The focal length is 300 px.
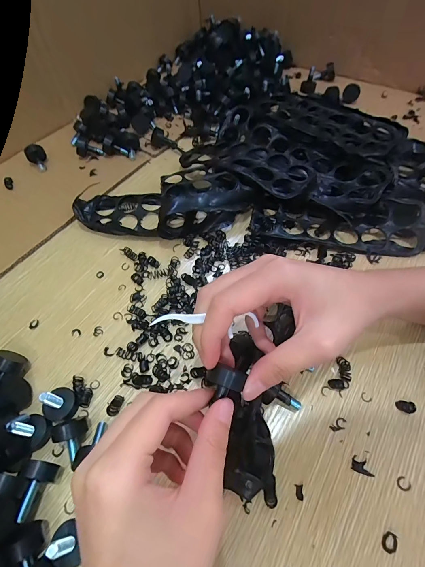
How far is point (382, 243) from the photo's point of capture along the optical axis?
311mm

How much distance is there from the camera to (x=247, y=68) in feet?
1.589

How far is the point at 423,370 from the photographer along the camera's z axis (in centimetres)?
24.3

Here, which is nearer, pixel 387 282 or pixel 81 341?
pixel 387 282

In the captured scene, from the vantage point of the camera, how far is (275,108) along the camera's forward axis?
15.55 inches

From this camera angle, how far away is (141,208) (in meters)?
0.363

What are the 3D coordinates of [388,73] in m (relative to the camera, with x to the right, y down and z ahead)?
(0.272, -0.324, 0.458)

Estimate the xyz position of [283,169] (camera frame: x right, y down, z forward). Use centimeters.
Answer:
(8.0, -13.0, 33.7)

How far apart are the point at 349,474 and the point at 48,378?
0.246m

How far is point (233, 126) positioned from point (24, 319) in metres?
0.355

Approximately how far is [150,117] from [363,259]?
1.223 ft

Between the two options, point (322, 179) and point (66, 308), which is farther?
point (322, 179)

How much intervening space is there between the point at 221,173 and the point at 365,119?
0.202 meters

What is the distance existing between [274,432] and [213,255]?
17.4cm

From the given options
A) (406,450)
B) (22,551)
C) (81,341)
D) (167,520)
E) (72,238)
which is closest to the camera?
(167,520)

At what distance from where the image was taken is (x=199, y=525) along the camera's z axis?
0.433ft

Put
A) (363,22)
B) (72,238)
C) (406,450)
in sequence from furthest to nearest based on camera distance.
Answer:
(363,22) → (72,238) → (406,450)

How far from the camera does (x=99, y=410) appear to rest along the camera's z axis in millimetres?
236

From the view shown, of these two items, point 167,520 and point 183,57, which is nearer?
point 167,520

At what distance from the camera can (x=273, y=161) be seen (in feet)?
1.126

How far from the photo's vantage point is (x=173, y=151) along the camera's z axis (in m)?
0.426

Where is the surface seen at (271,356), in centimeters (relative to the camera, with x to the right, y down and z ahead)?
(3.6, 4.4, 17.9)

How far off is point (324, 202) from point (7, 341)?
34.3cm
